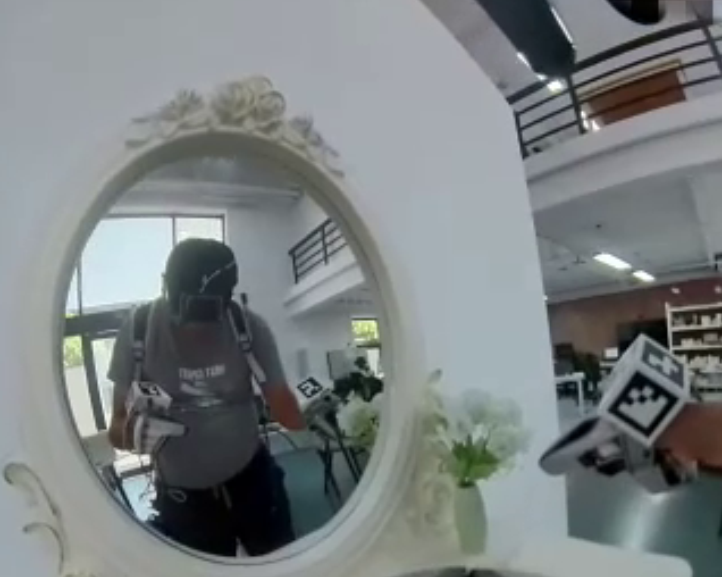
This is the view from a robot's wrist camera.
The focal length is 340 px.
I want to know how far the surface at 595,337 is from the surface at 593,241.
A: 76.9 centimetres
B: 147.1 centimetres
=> B
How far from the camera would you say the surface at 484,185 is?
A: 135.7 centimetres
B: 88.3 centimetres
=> B
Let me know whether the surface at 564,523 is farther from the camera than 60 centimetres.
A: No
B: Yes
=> B
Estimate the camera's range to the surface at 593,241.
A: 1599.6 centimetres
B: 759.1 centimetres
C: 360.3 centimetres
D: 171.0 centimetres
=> C
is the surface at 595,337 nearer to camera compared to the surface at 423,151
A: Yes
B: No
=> B
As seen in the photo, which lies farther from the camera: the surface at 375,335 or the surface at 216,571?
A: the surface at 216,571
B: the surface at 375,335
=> B
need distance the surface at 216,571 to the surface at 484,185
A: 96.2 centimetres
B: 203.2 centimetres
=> A
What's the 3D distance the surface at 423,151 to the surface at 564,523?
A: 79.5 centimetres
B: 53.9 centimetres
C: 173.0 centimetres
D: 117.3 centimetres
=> D
